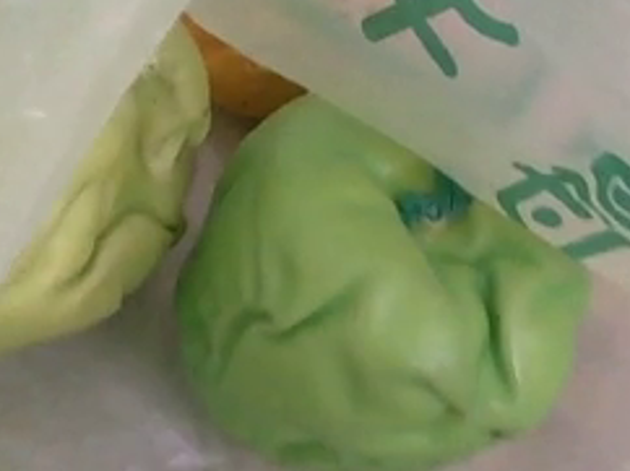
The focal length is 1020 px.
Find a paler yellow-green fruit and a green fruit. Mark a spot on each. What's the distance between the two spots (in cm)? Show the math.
Paler yellow-green fruit: at (108, 219), depth ≈ 14.9 cm
Green fruit: at (381, 297), depth ≈ 14.4 cm
Offset in the image plane ≈ 4.2 cm
Depth offset = 14.9 - 14.4 = 0.5 cm
Straight-line distance = √(offset in the image plane² + depth offset²) = √(4.2² + 0.5²) = 4.2 cm
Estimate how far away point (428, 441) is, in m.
0.156
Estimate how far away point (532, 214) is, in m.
0.139
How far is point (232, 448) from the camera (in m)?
0.190
